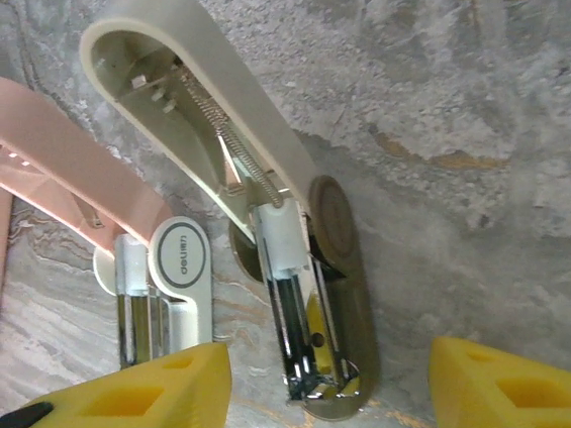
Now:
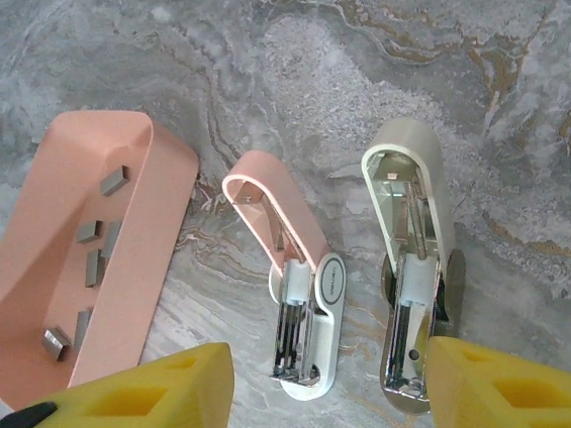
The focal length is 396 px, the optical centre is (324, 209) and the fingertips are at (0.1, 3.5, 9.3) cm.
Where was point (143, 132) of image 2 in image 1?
out of view
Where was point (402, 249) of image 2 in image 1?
[251, 203]
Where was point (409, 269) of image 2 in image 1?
[268, 225]
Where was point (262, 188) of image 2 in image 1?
out of view
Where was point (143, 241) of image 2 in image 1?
out of view
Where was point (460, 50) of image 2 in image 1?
out of view
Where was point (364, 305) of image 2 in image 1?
[236, 278]
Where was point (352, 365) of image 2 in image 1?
[232, 360]
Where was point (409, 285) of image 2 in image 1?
[276, 247]
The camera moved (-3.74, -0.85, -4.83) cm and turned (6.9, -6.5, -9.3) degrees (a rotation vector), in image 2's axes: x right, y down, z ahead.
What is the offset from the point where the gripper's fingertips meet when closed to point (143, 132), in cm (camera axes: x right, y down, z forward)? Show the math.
In image 1: out of view, so can't triangulate
Depth by eye ~ 27.1 cm
Right of the camera = (x - centre x) * depth / focal length = (143 - 324) * 27.1 / 396 = -12.4 cm
Down from the camera = (y - centre y) * depth / focal length = (132 - 209) * 27.1 / 396 = -5.3 cm
Offset = (right, down, depth) - fingertips = (-12.4, -5.3, 27.1) - (0.1, 3.5, 9.3) = (-12.5, -8.8, 17.8) cm
Between the fingers? no
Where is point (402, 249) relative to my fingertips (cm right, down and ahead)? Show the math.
In image 1: (251, 203)
Lens distortion: small
Corrected for the turn = (251, 203) rotated by (-6.9, 6.5, 9.3) degrees = (294, 242)
Shift in x = 294 - 402 = -108 px
Pixels from centre = 294 - 324 = -30 px
Depth = (focal length * move right - pixels from centre * move ahead) / shift = (396 * (-3.74) - (-30) * (-4.83)) / (-108) = (-1481.04 - 144.9) / (-108) = -1625.94 / (-108) = 15.1 cm
Right of the camera = (x - centre x) * depth / focal length = (402 - 324) * 15.1 / 396 = 3.0 cm
Down from the camera = (y - centre y) * depth / focal length = (249 - 209) * 15.1 / 396 = 1.5 cm
Offset = (right, down, depth) - fingertips = (3.0, 1.5, 15.1) - (0.1, 3.5, 9.3) = (2.9, -2.0, 5.8) cm
Between the fingers? no
